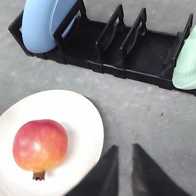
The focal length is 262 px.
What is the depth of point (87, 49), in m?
0.529
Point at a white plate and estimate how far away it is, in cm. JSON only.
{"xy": [73, 117], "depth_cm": 45.6}
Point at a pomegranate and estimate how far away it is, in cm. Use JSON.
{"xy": [41, 145], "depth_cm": 35.6}
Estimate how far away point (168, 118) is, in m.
0.429
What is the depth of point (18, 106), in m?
0.464
